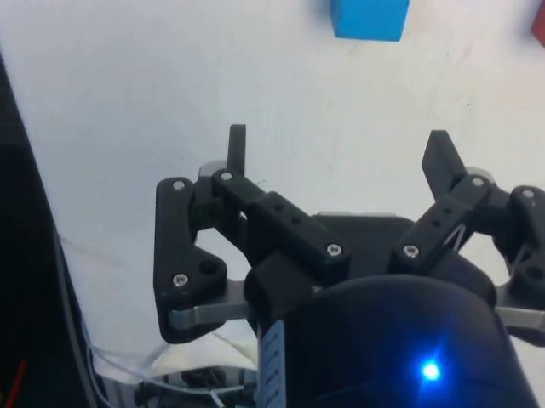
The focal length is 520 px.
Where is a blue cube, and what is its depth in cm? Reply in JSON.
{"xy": [377, 20], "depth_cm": 37.8}
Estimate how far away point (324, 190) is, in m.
0.559
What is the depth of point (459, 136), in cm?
51.2
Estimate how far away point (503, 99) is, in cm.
48.3
